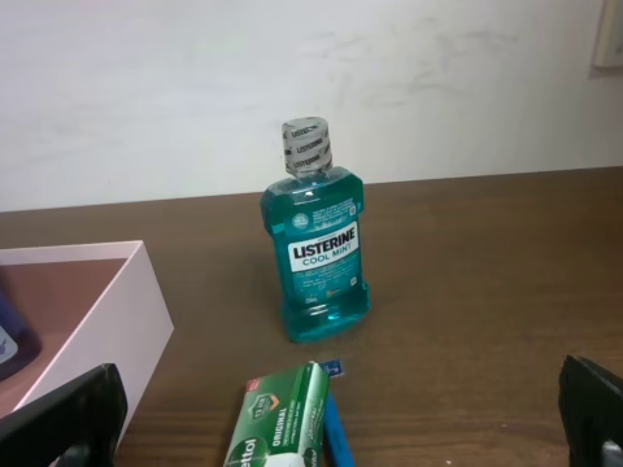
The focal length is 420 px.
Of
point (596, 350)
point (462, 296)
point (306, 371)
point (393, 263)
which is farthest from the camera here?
point (393, 263)

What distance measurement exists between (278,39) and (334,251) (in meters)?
0.346

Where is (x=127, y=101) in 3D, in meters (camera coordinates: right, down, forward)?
(-0.251, -0.181, 0.583)

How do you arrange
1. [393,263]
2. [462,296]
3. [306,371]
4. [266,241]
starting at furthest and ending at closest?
[266,241] > [393,263] > [462,296] > [306,371]

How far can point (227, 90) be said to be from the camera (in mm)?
568

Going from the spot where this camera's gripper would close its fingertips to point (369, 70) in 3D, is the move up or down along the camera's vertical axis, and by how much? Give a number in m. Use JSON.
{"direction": "up", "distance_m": 0.247}

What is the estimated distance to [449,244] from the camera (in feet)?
1.494

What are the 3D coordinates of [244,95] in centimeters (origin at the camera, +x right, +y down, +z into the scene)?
(-8.9, -18.7, 57.1)

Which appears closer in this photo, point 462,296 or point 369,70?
point 462,296

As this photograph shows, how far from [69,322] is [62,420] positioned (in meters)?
0.347

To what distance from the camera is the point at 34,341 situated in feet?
1.210

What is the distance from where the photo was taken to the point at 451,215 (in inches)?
20.14

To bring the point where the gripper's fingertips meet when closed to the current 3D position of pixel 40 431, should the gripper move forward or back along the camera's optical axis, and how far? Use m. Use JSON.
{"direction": "back", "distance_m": 0.025}

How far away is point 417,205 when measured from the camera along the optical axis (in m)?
0.545

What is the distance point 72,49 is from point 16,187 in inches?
9.63

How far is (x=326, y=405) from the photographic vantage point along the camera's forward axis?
0.268 metres

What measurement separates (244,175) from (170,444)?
0.415 meters

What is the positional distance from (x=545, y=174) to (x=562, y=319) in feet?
1.062

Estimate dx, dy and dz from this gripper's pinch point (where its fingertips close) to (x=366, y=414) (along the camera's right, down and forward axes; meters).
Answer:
(0.034, 0.088, 0.188)

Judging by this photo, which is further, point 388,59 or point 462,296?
point 388,59

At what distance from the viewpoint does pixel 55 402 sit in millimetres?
74

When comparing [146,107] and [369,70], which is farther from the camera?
[146,107]

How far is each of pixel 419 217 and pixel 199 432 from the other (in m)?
0.348

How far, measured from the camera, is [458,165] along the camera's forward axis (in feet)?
1.982

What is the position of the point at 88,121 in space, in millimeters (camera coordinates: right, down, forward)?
(-312, -158, 599)

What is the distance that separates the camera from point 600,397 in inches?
3.01

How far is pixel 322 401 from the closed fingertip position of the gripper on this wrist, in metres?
0.173
